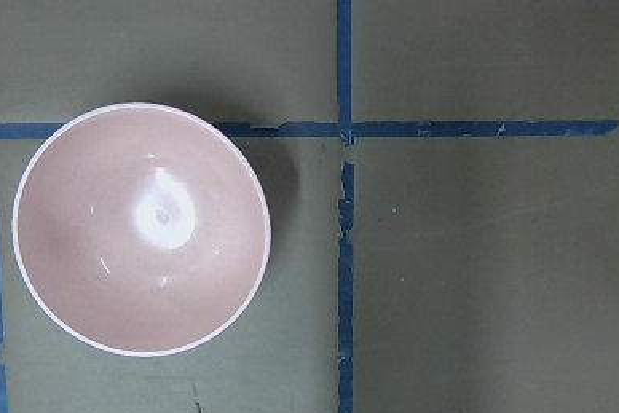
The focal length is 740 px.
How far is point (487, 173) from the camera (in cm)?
49.8
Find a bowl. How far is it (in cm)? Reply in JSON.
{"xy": [139, 220], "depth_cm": 49.1}
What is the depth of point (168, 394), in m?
0.515
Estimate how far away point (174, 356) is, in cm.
51.2
